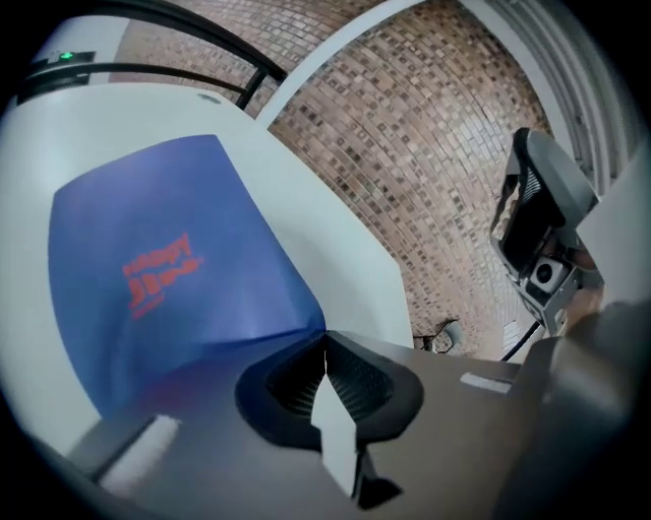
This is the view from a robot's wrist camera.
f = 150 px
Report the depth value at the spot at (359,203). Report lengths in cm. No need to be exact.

about 99 cm

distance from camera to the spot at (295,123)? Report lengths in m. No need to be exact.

about 0.77 m

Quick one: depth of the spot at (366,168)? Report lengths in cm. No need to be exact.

about 86 cm

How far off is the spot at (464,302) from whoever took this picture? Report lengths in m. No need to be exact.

about 1.23 m

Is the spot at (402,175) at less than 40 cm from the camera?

no

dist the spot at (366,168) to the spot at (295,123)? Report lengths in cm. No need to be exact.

about 54 cm

